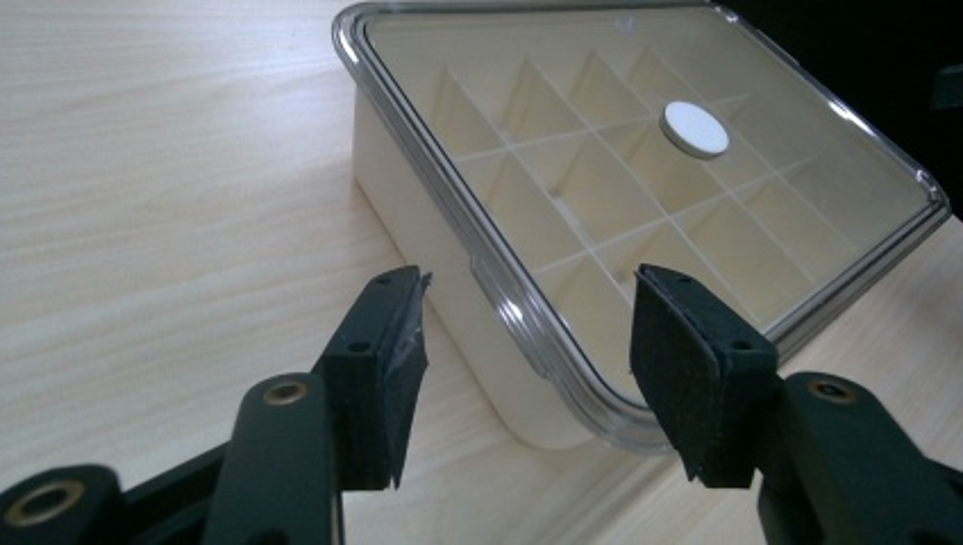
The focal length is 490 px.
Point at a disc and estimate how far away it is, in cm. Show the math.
Location: (696, 128)
Opposite edges: (665, 106), (723, 153)
Size in pixels = sqrt((723 - 665)^2 + (153 - 106)^2) = 75 px
True size ≈ 3.6 cm
Depth = focal length * true size / size in pixels = 490 * 3.6 / 75 = 23.5 cm
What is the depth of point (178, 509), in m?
0.06
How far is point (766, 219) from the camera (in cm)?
30.0
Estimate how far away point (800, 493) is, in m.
0.06
